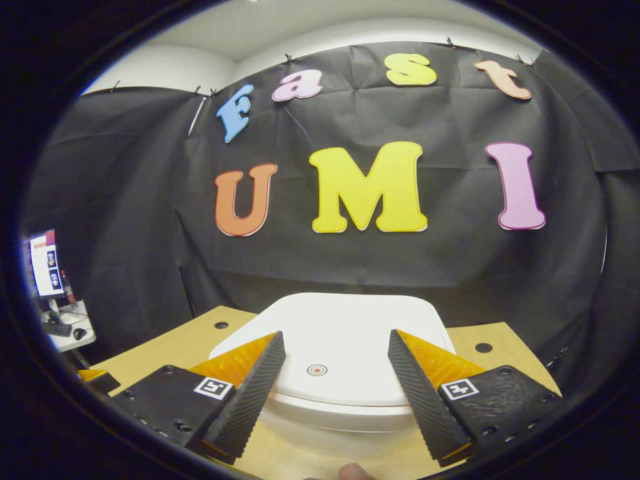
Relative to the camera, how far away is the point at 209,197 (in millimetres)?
875

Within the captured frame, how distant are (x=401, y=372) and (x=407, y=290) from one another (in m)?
0.53

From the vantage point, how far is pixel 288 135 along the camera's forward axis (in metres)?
0.71

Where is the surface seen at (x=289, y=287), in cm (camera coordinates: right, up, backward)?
(-11.5, -19.2, -75.2)

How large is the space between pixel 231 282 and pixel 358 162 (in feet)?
2.41

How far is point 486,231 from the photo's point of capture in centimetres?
46.7

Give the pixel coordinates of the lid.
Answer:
[338,346]

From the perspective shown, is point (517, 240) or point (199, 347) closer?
point (517, 240)

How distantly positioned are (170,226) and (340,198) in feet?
2.94

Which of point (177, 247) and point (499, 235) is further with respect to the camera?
point (177, 247)

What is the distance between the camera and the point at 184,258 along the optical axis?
948 millimetres

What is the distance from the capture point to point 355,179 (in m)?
0.62

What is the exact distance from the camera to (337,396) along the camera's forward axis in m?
0.10

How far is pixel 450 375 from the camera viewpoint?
0.236ft

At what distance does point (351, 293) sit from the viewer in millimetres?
668

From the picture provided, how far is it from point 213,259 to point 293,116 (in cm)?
76.4

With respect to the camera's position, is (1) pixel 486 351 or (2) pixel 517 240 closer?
(1) pixel 486 351

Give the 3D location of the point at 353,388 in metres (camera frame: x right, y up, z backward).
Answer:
(0.018, -0.105, -0.101)
